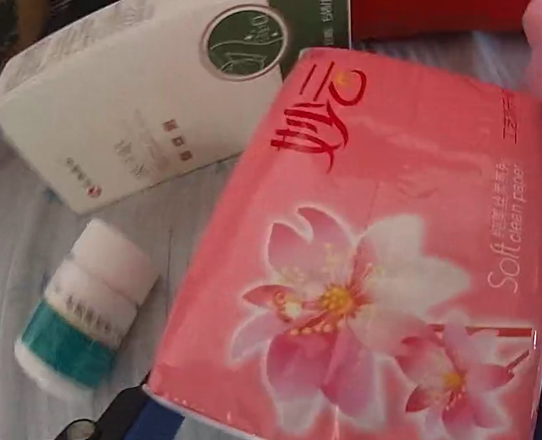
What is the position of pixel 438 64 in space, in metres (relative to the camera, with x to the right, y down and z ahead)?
(0.086, -0.085, 0.186)

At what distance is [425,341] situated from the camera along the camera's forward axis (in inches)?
2.85

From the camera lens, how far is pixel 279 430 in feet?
0.229

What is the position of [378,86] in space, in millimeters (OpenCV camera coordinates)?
(31, -40, 110)

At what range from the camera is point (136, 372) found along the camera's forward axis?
0.134 meters

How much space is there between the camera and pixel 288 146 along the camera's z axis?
104 mm

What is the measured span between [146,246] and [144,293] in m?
0.027

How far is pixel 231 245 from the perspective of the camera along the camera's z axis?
3.64 inches

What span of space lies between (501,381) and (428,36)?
0.649ft

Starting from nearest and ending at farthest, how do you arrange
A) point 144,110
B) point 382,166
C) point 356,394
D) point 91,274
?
point 356,394
point 382,166
point 91,274
point 144,110

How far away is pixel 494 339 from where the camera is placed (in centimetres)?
6.9

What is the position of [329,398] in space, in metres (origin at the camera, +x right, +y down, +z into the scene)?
(0.010, 0.035, 0.071)

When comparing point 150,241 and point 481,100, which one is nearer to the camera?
point 481,100

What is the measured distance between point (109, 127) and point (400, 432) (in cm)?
14.6

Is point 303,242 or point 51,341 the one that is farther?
point 51,341

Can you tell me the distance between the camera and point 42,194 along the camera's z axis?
194 mm

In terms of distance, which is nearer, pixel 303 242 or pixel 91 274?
pixel 303 242

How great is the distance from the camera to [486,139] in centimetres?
9.5

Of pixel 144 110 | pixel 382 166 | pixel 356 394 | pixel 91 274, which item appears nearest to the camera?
pixel 356 394

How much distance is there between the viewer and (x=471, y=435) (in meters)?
0.061

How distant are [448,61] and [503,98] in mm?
100

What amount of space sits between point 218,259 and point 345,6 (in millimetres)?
104

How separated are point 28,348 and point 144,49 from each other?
0.355ft
